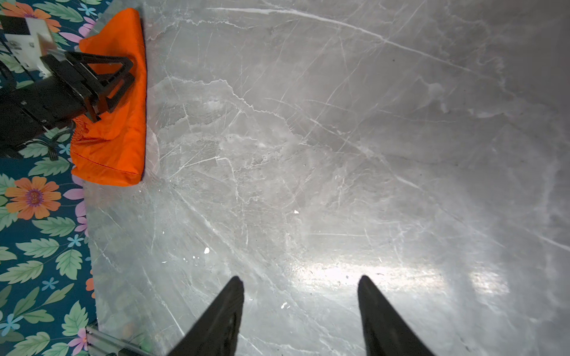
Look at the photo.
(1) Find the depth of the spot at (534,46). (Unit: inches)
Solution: I'd say 5.7 in.
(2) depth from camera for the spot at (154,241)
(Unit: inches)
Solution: The camera is 15.1 in from the spot at (154,241).
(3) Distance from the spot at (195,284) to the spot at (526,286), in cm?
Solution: 39.8 cm or so.
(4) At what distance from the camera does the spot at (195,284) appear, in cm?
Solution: The camera is 33.0 cm from the spot at (195,284).
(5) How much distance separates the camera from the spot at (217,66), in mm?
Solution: 292 mm or so.
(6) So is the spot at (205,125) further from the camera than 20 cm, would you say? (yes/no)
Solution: yes
